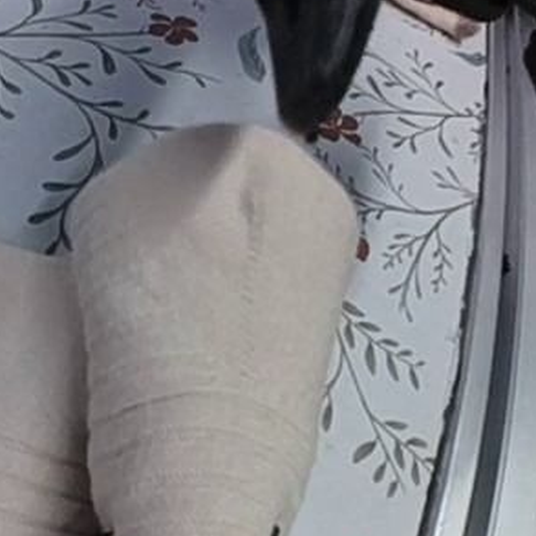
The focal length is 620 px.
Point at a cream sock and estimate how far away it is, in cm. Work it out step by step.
Location: (214, 240)
Edge pixels: (90, 413), (317, 413)
Span in the image = 317 - 90 = 227 px
Actual span: about 3.7 cm
Depth = focal length * actual span / span in the image = 620 * 3.7 / 227 = 10.1 cm
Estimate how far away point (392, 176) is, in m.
0.194
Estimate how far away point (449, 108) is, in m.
0.232
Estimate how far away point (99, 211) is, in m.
0.110
